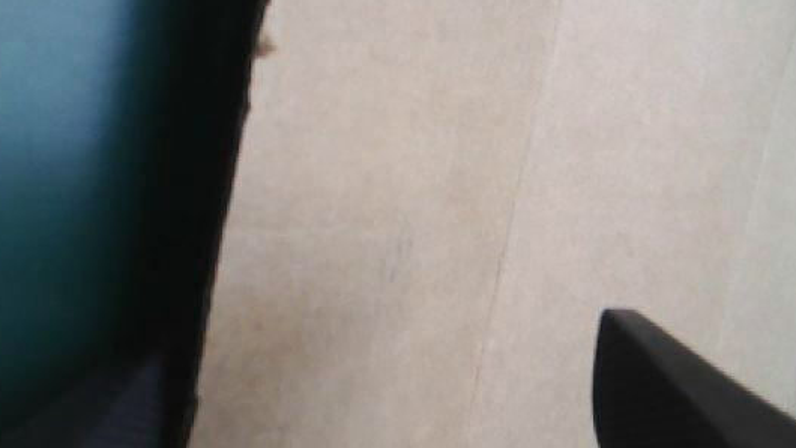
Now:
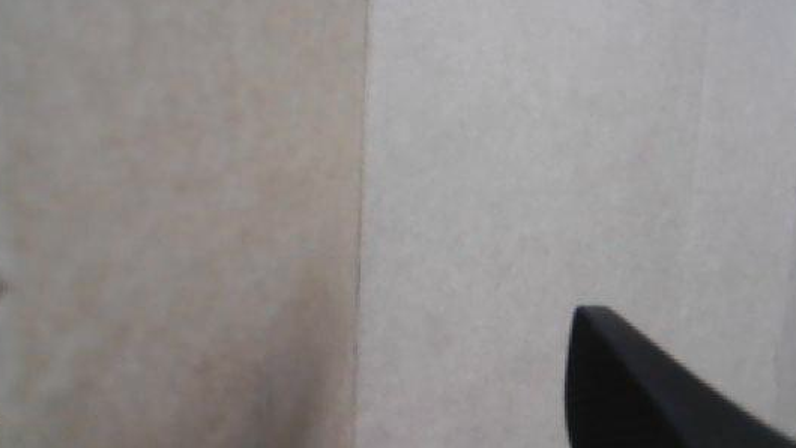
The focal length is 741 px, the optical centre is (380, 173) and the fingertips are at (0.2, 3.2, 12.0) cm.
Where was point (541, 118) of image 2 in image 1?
[647, 137]
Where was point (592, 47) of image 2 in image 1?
[692, 89]
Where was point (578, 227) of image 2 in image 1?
[657, 240]
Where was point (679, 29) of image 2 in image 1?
[755, 92]
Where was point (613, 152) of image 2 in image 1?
[691, 183]
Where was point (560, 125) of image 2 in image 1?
[661, 146]
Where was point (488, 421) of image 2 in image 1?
[567, 383]
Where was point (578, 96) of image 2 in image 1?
[675, 128]
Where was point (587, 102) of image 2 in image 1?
[680, 134]
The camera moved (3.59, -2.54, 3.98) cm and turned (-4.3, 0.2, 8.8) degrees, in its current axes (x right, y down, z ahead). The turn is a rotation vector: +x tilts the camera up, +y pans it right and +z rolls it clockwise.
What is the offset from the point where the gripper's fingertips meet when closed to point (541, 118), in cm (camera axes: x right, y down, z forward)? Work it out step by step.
Match in image 1: (647, 137)
Lens distortion: small
Without the rotation = (647, 137) rotated by (4.3, -0.2, -8.8) degrees = (633, 41)
Shift in x = 633 − 541 = 92 px
Pixels from centre = 633 − 380 = 253 px
Depth = (focal length × move right − pixels from centre × move ahead) / shift = (741 × 3.59 − 253 × 3.98) / 92 = (2660.19 − 1006.94) / 92 = 1653.25 / 92 = 18.0 cm
Right of the camera = (x − centre x) × depth / focal length = (541 − 380) × 18.0 / 741 = 3.9 cm
Down from the camera = (y − centre y) × depth / focal length = (118 − 173) × 18.0 / 741 = -1.3 cm
Offset = (right, down, depth) − fingertips = (3.9, -1.3, 18.0) − (0.2, 3.2, 12.0) = (3.7, -4.5, 6.0) cm
Is that point where the fingertips would close? no
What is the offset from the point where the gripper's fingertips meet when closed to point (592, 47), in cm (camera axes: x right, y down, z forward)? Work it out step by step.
Match in image 1: (692, 89)
Lens distortion: small
Without the rotation = (692, 89) rotated by (4.3, -0.2, -8.8) degrees = (672, -15)
Shift in x = 672 − 592 = 80 px
Pixels from centre = 672 − 380 = 292 px
Depth = (focal length × move right − pixels from centre × move ahead) / shift = (741 × 3.59 − 292 × 3.98) / 80 = (2660.19 − 1162.16) / 80 = 1498.03 / 80 = 18.7 cm
Right of the camera = (x − centre x) × depth / focal length = (592 − 380) × 18.7 / 741 = 5.4 cm
Down from the camera = (y − centre y) × depth / focal length = (47 − 173) × 18.7 / 741 = -3.2 cm
Offset = (right, down, depth) − fingertips = (5.4, -3.2, 18.7) − (0.2, 3.2, 12.0) = (5.2, -6.4, 6.7) cm
Is that point where the fingertips would close? no
